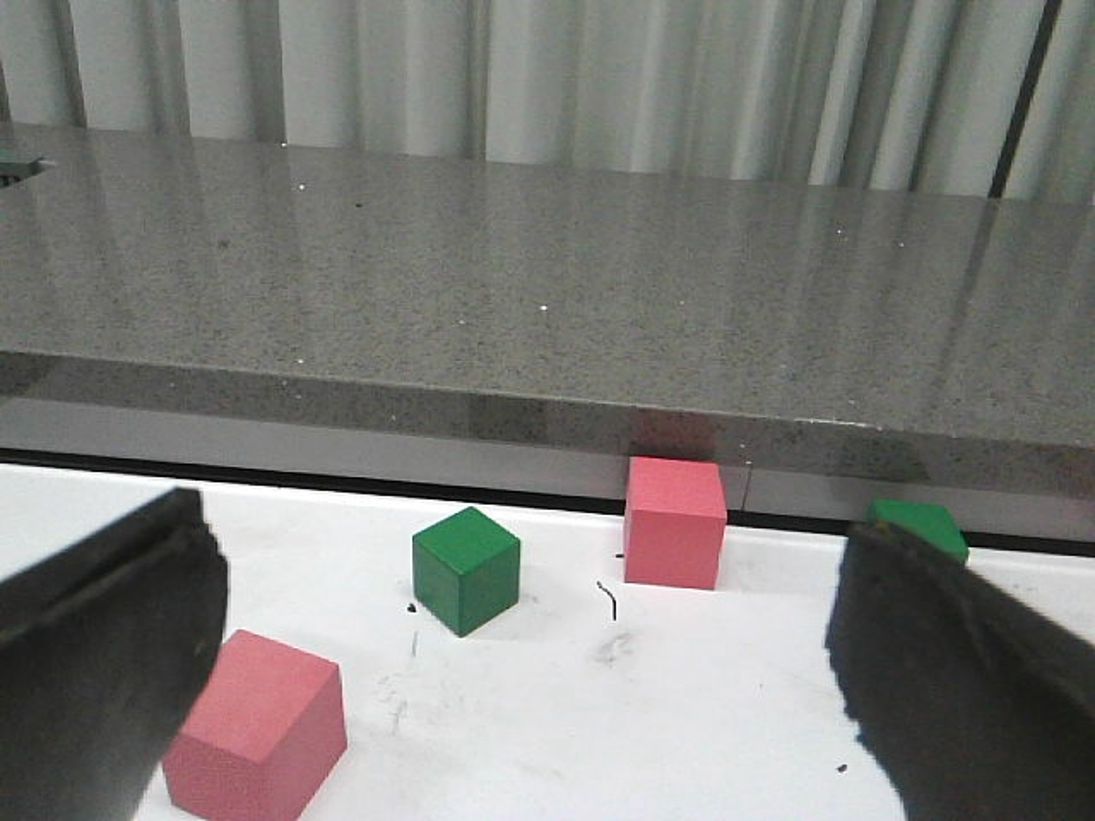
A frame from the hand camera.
| the green cube @ (466, 560) grip opening | 7.2 cm |
| the pink cube @ (674, 513) width across | 6.1 cm |
| the green cube @ (466, 560)–the pink cube @ (674, 513) distance | 13.3 cm |
